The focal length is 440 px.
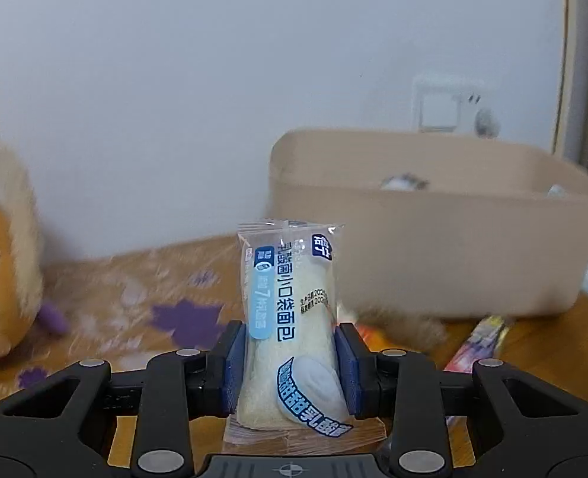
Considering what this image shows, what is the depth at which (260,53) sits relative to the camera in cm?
44.5

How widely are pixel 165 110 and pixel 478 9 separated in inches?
18.54

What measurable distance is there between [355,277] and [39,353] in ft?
0.82

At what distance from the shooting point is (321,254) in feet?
0.51

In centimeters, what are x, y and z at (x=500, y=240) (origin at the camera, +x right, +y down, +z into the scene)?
(15.2, 0.2, 30.1)

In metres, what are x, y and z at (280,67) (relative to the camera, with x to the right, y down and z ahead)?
(-0.015, -0.188, 0.462)

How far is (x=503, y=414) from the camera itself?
0.07m

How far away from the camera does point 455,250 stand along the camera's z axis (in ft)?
1.00

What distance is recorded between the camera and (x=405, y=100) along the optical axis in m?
0.55

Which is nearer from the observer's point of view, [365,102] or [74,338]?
[74,338]

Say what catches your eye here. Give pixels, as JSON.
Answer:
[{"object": "clear-wrapped white bread roll", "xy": [290, 319]}]

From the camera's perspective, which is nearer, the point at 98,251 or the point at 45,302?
the point at 45,302

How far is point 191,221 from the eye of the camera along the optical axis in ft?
1.59

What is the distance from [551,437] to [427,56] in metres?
0.57

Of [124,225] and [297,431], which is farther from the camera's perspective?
[124,225]

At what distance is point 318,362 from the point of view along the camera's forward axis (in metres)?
0.13

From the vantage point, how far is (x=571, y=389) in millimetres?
263

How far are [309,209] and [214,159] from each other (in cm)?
20.3
